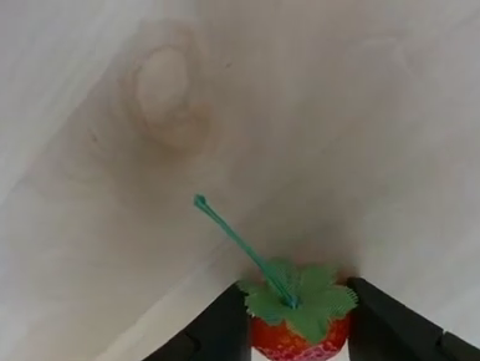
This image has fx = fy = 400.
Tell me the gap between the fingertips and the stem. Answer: approx. 0.8 inches
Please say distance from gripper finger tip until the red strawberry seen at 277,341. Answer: approx. 0.8 inches
